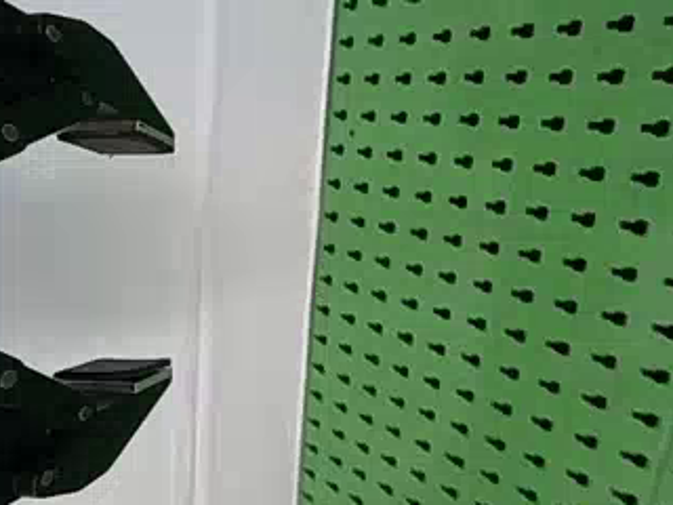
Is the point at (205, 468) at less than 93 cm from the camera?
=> yes
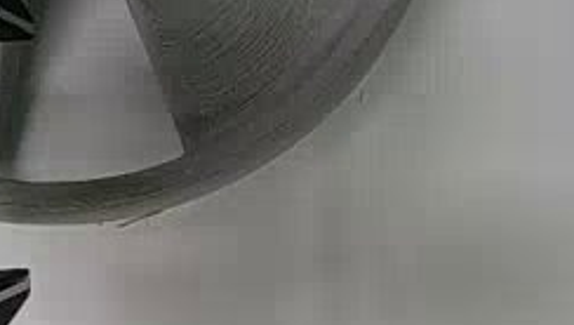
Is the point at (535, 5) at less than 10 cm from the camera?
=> no
